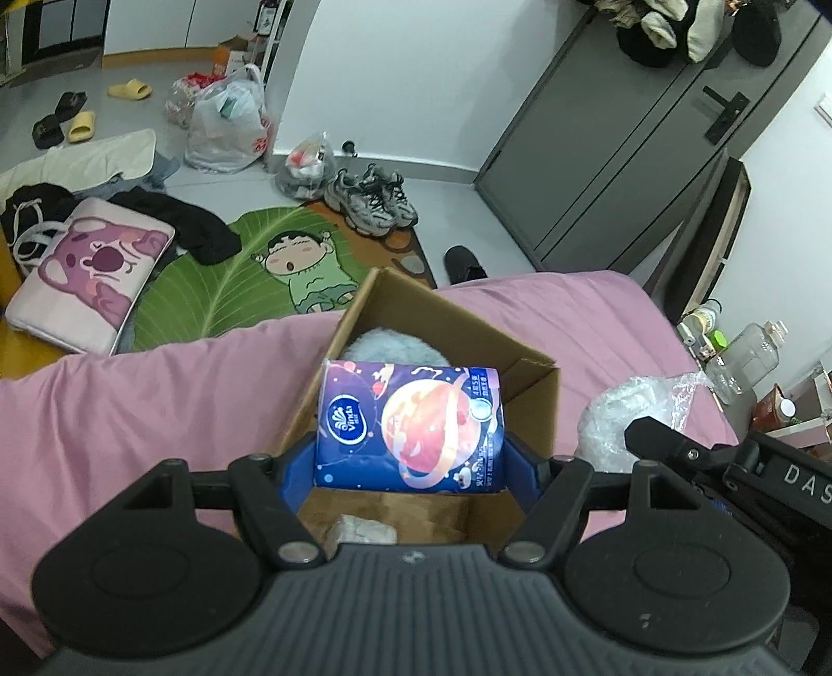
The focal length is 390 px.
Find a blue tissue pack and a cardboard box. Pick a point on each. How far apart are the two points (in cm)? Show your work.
Blue tissue pack: at (400, 428), depth: about 12.6 cm
Cardboard box: at (232, 52), depth: about 99.2 cm
Gap across the image: about 128.3 cm
Depth gap = 99.2 - 12.6 = 86.6 cm
Total distance = sqrt(gap across the image^2 + depth gap^2) = sqrt(128.3^2 + 86.6^2) = 154.8 cm
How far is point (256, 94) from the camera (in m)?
0.88
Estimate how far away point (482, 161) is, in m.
1.47
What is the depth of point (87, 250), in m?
0.56
